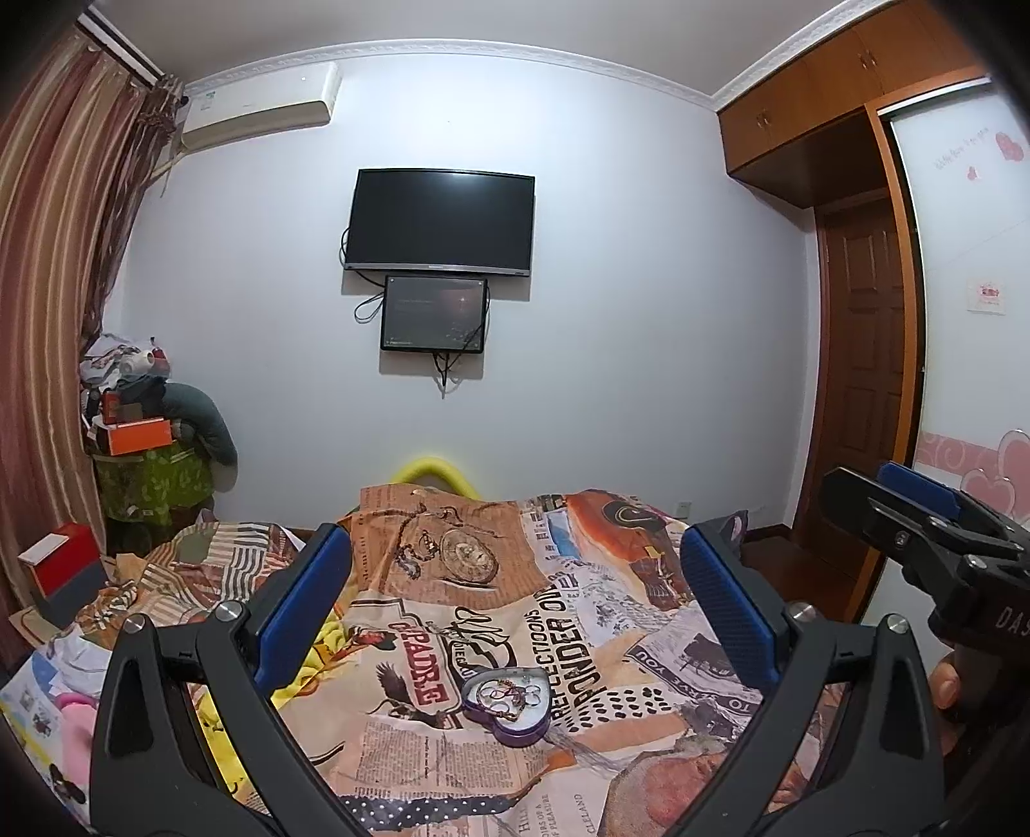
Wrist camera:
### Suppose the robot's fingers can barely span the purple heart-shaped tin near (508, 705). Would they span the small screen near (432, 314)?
No.

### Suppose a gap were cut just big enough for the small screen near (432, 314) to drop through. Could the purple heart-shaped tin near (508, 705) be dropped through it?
Yes.

